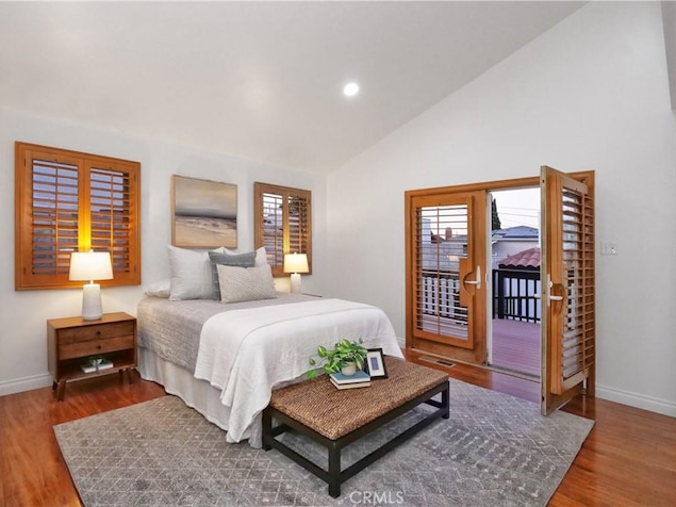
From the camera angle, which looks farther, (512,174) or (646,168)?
(512,174)

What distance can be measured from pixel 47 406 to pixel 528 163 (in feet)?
15.2

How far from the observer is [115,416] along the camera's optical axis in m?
2.72

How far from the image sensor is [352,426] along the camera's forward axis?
76.2 inches

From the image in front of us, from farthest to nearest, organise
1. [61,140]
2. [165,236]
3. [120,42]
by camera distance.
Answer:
[165,236] → [61,140] → [120,42]

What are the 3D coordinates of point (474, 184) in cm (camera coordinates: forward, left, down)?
(403, -146, -74)

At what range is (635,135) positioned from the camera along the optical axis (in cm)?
301

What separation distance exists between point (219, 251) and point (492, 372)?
306cm

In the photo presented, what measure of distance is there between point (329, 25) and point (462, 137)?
1.93m

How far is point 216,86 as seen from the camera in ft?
11.1

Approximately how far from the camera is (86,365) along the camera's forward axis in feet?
10.5

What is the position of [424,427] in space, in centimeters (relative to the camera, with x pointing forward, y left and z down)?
(253, -58, 117)

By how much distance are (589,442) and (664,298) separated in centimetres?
133

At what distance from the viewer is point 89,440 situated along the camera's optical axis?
7.82 ft

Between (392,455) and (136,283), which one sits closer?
(392,455)

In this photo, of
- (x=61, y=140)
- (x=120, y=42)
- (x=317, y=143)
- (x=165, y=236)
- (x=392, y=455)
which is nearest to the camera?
(x=392, y=455)

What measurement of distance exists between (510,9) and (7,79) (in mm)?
3986

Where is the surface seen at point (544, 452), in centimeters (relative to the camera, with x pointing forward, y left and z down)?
(229, -126, 121)

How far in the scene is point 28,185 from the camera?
10.3 ft

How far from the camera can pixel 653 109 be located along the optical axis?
2.93 m

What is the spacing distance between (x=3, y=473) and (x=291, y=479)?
1.57 metres

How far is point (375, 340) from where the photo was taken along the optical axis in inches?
121
